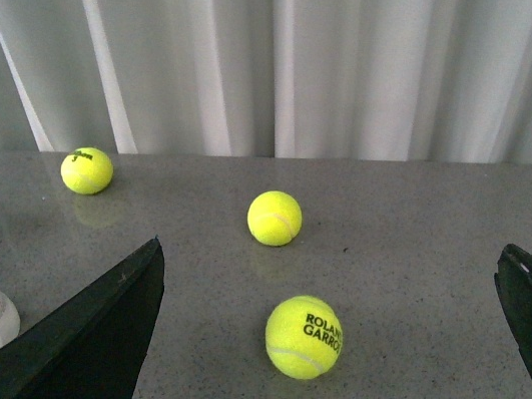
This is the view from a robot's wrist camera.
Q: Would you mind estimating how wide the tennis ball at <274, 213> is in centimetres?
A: The physical width of the tennis ball at <274, 213> comes out to 6.5 centimetres.
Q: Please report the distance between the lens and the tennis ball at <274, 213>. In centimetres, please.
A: The depth of the tennis ball at <274, 213> is 47.4 centimetres.
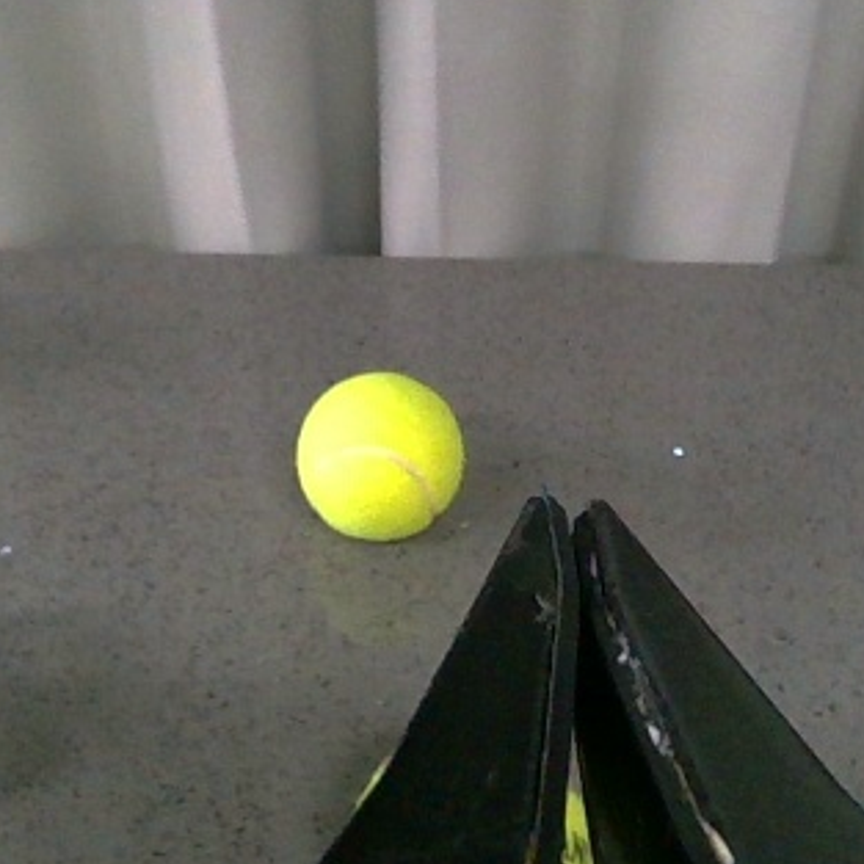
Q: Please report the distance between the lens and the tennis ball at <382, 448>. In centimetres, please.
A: The depth of the tennis ball at <382, 448> is 42.2 centimetres.
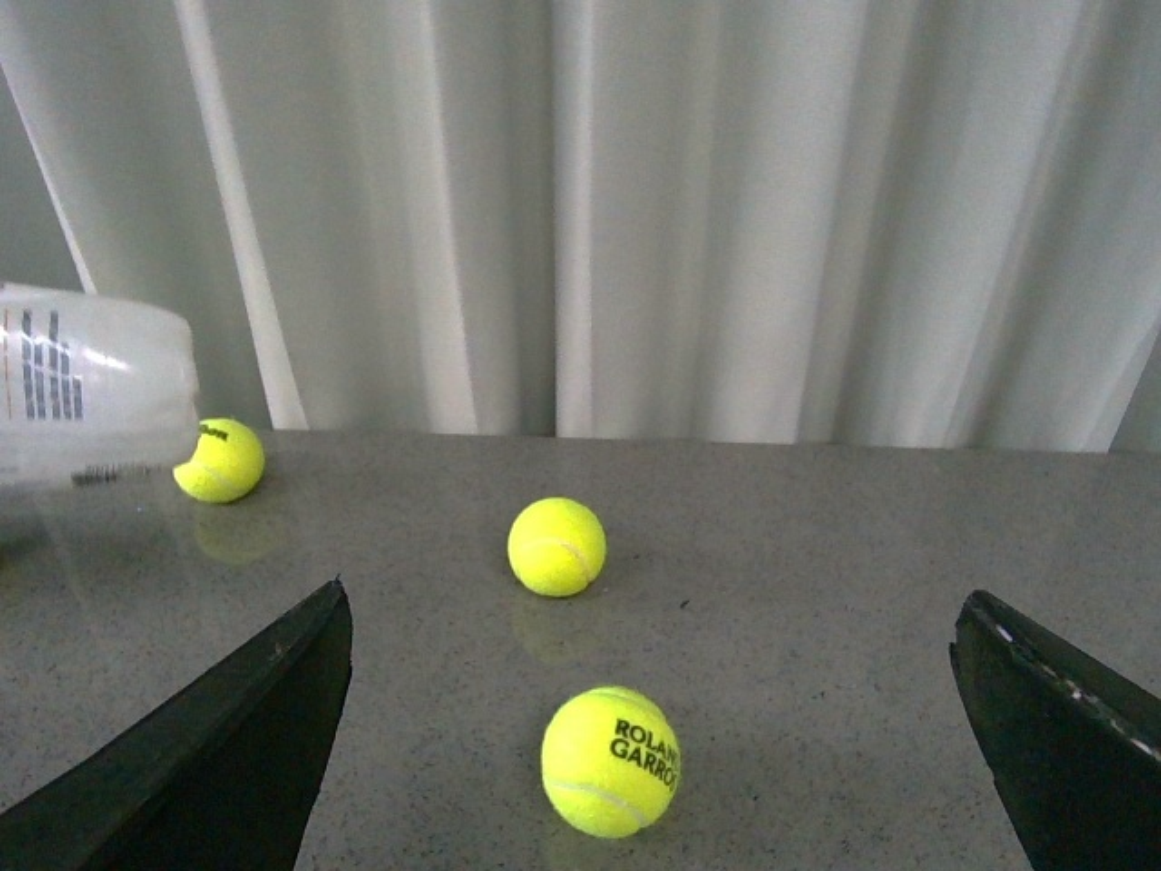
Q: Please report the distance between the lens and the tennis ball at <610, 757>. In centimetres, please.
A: The depth of the tennis ball at <610, 757> is 32.5 centimetres.
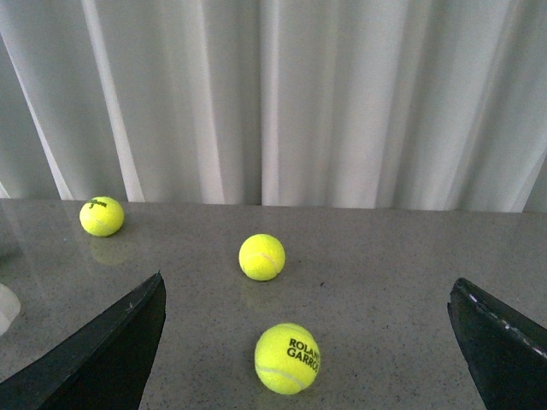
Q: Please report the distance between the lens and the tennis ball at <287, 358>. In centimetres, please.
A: The depth of the tennis ball at <287, 358> is 32.4 centimetres.
